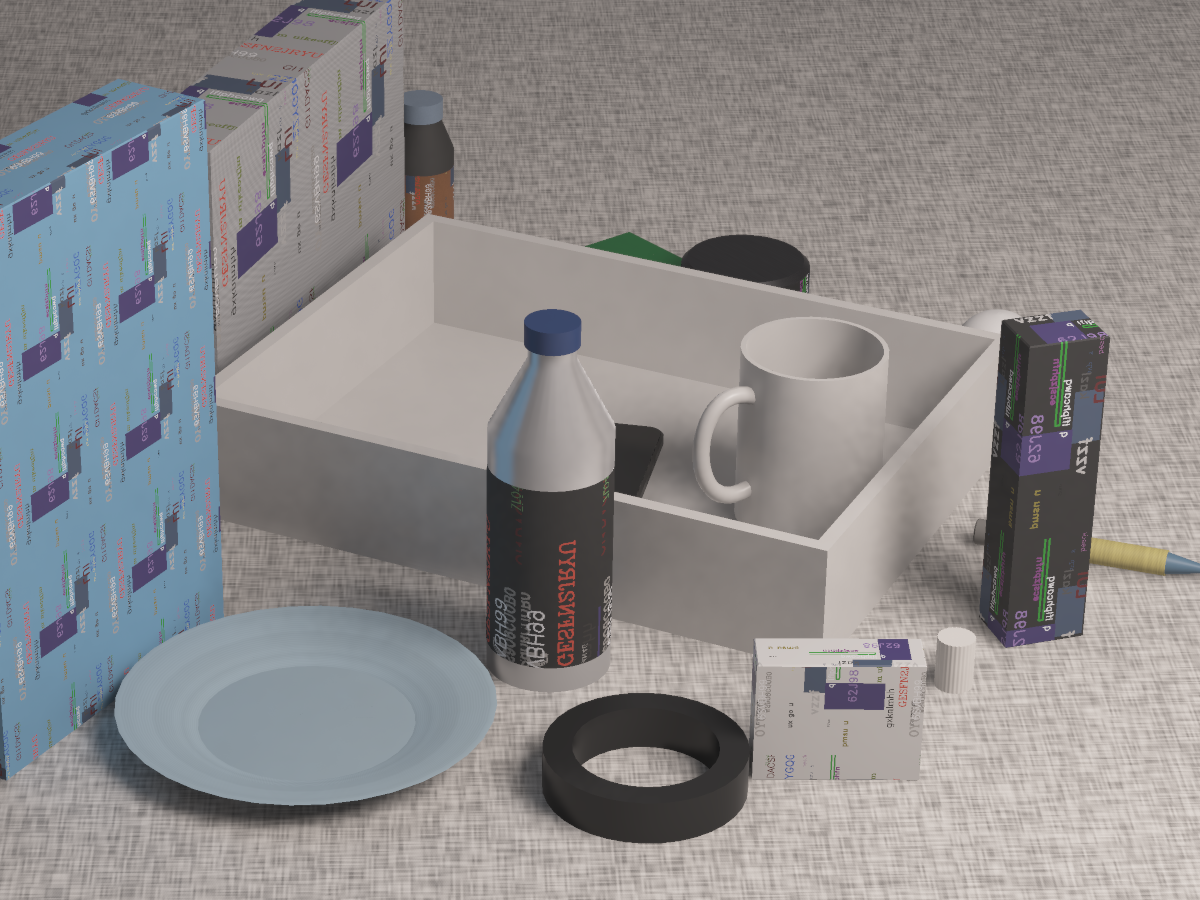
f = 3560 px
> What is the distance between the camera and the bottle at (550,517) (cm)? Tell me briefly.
The depth is 187 centimetres.
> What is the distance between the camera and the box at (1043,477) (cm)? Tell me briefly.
The depth is 192 centimetres.
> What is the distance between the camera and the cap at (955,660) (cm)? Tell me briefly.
The depth is 191 centimetres.
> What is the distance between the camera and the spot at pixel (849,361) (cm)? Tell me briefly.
The depth is 209 centimetres.
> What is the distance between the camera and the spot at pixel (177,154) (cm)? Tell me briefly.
The depth is 183 centimetres.
